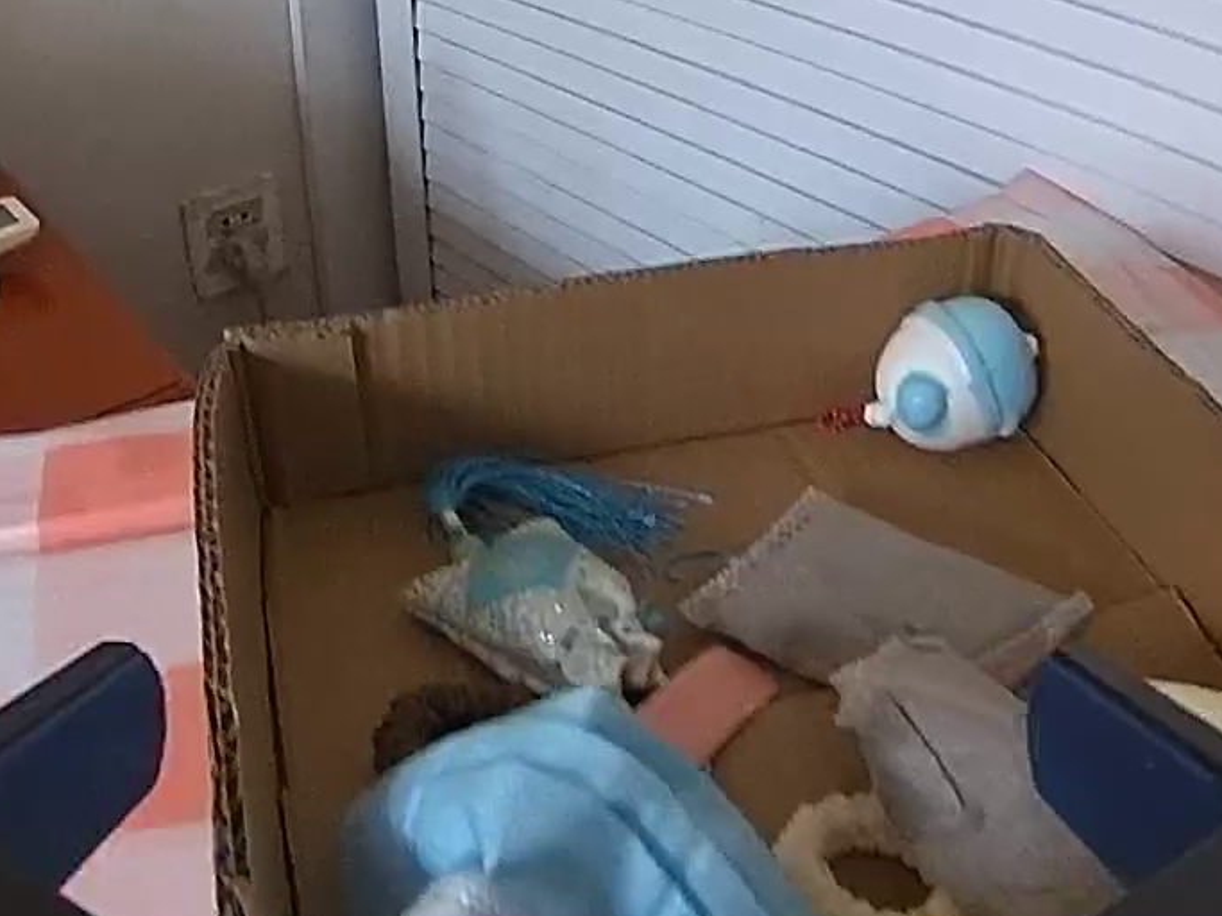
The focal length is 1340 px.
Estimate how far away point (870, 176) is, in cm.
68.7
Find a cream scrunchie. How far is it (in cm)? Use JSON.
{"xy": [845, 823], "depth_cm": 27.5}
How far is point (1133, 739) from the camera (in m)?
0.110
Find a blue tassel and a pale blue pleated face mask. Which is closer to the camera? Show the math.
Blue tassel: at (616, 516), depth ≈ 37.8 cm
Pale blue pleated face mask: at (607, 847), depth ≈ 20.7 cm
Comparison: 20.7 < 37.8
Answer: pale blue pleated face mask
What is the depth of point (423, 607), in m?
0.341
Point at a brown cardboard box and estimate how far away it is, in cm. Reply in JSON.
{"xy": [705, 378], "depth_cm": 40.9}
